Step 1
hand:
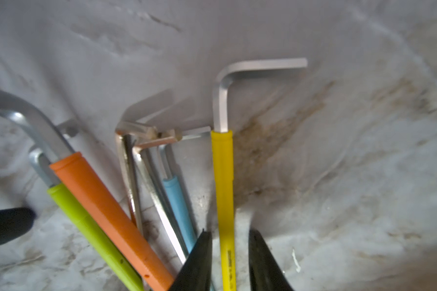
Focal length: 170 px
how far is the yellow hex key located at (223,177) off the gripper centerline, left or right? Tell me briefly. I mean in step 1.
0.4 centimetres to the left, more or less.
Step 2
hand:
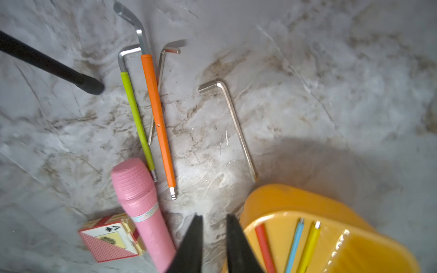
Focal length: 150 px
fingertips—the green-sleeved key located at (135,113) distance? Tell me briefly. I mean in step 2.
approx 16.2 centimetres
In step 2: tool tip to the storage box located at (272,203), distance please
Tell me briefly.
8.2 centimetres in a straight line.
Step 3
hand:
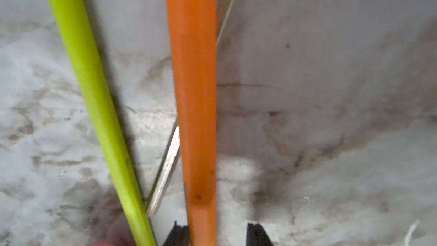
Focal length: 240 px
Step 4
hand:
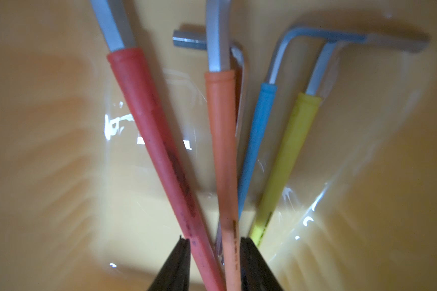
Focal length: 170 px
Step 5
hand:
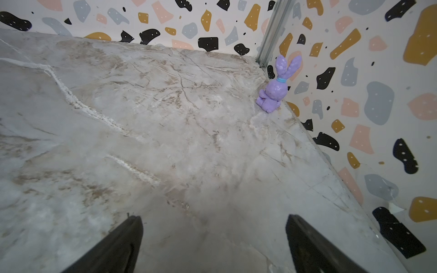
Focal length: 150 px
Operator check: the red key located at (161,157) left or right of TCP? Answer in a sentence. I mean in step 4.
For the red key located at (161,157), it's left.
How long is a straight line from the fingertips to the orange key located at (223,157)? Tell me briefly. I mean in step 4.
About 5.3 centimetres from the orange key located at (223,157).
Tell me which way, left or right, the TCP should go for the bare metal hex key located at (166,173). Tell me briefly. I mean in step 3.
From what I can see, left.
